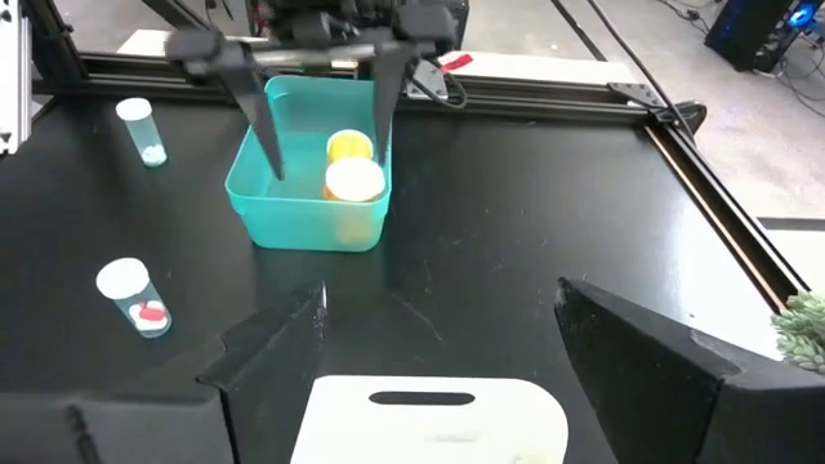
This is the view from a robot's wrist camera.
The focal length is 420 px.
left or right the bin located at (294, 223):
left
the bin located at (294, 223) distance along gripper axis (centimeters):
21.4
